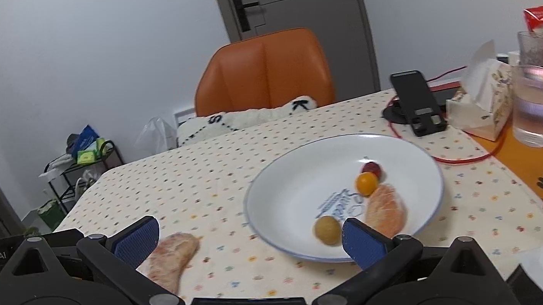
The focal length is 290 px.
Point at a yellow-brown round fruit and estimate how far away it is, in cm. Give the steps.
Location: (327, 230)
Endpoints: (327, 215), (327, 245)
Apparent size = 245 - 215 = 30 px
Physical size ≈ 2.7 cm
Depth = focal length × physical size / apparent size = 290 × 2.7 / 30 = 26.1 cm
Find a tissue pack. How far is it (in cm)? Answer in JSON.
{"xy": [482, 105], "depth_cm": 28.7}
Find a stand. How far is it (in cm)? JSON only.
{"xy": [417, 103], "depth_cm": 38.7}
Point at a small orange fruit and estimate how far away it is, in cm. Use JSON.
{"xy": [366, 184], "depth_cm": 28.5}
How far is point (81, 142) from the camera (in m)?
1.773
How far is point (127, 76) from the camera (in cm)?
172.6
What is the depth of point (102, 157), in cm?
174.0
